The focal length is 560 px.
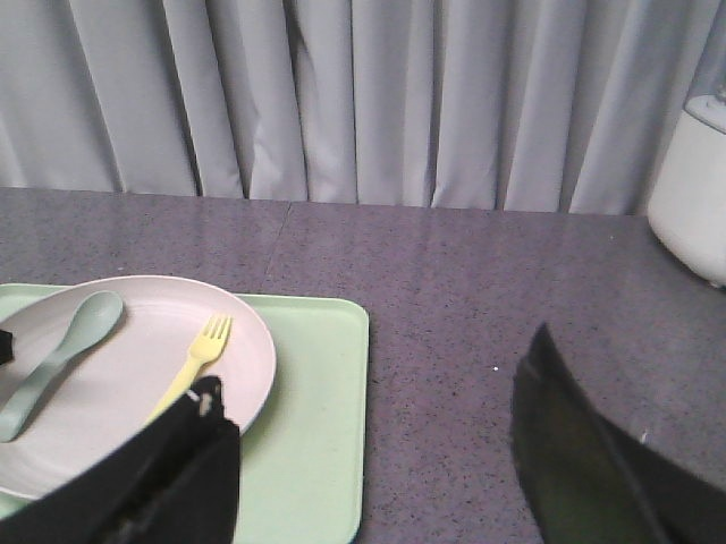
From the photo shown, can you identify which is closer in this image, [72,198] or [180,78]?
[180,78]

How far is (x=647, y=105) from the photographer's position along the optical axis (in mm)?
685

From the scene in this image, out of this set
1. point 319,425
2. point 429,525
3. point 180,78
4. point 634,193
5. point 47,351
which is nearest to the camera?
point 429,525

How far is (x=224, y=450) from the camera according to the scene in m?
0.107

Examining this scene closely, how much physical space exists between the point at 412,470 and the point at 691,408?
9.29 inches

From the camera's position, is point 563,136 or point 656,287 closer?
point 656,287

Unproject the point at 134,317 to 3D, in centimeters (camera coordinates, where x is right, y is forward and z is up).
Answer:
(-20.9, 52.2, -5.5)

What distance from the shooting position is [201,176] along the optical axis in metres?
0.766

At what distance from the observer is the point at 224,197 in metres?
0.776

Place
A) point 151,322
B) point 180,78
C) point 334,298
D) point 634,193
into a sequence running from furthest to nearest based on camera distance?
point 634,193
point 180,78
point 334,298
point 151,322

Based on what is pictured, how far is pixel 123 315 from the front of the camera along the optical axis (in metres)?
0.523

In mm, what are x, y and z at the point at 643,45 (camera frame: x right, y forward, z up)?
(322, 639, 241)

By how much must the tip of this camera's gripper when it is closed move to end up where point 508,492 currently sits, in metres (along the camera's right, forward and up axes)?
(0.096, 0.257, -0.123)

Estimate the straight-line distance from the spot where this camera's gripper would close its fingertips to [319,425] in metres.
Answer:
0.315

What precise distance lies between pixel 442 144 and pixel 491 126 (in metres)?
0.063

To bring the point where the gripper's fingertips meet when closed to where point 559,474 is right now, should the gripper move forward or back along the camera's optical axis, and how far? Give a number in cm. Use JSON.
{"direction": "back", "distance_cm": 2.6}

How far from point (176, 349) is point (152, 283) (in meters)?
0.079

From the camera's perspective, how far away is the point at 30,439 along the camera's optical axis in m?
0.395

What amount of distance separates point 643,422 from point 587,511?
1.332 ft

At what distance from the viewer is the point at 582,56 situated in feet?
2.154

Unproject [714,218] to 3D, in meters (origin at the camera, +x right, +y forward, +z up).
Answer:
(0.350, 0.557, 0.040)

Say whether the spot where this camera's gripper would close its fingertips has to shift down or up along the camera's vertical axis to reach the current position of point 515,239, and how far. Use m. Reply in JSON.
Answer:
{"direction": "up", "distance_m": 0.055}

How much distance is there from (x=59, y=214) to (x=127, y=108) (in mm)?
159

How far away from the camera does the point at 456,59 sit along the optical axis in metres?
0.650

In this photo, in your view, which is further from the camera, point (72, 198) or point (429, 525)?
point (72, 198)

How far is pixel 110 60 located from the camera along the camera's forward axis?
0.680 meters

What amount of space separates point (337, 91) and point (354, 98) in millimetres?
23
